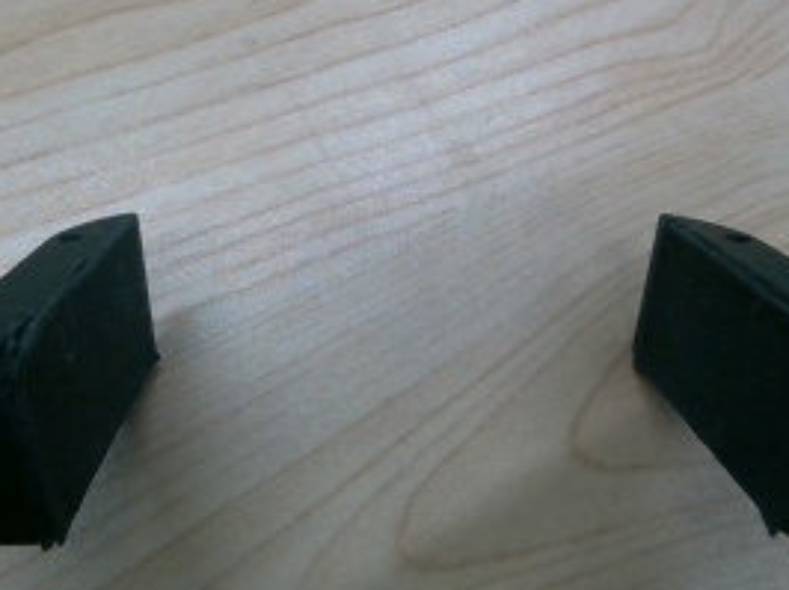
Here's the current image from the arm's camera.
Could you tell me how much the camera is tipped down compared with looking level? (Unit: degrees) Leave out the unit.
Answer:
67
